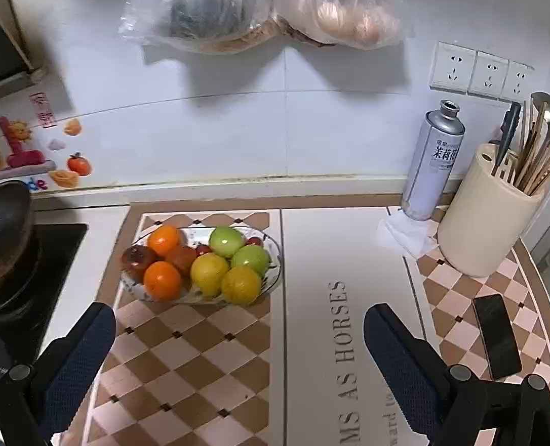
Do you think point (213,352) or point (432,210) is closer to the camera?
=> Point (213,352)
Locate a grey can with one point.
=> (433,162)
Point to the fruit plate, then give the depth in millimetres.
=> (270,273), 508 mm
How far is point (337,249) from me, looking through this camera? A rough figure will do.
=> 563 mm
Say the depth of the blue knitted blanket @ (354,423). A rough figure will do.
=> I can't answer that: there isn't a blue knitted blanket in the photo.
